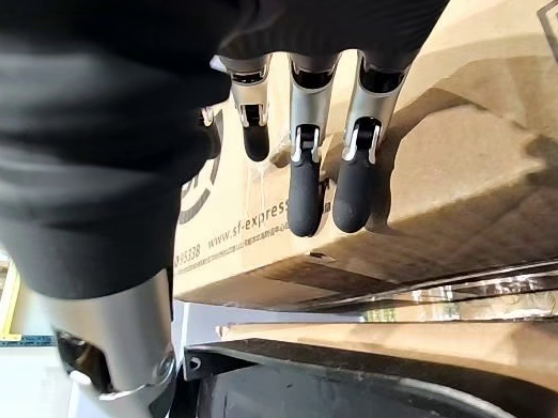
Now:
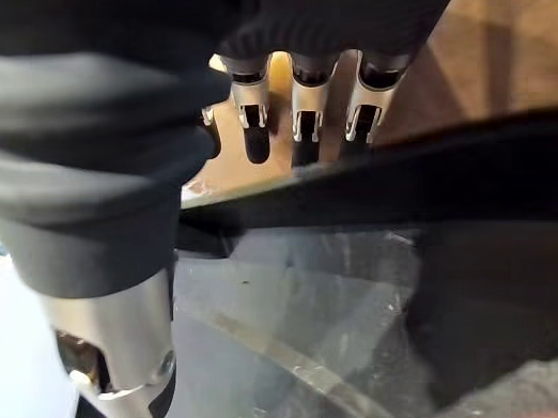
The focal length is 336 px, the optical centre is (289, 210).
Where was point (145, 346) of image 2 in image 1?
on the gripper
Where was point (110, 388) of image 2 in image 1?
on the gripper
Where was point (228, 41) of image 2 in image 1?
on the gripper
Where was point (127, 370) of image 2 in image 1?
on the gripper
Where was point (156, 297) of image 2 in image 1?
on the gripper
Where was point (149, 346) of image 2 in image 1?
on the gripper
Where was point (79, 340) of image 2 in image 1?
on the gripper
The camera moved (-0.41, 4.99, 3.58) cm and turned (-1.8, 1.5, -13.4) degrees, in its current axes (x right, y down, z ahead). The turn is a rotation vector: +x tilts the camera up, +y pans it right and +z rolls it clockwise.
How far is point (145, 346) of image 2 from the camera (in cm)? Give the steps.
Match in image 1: it moves with the camera, so can't triangulate
Depth ≈ 6.9 cm
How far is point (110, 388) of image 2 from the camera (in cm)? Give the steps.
Match in image 1: it moves with the camera, so can't triangulate
Depth ≈ 7.0 cm
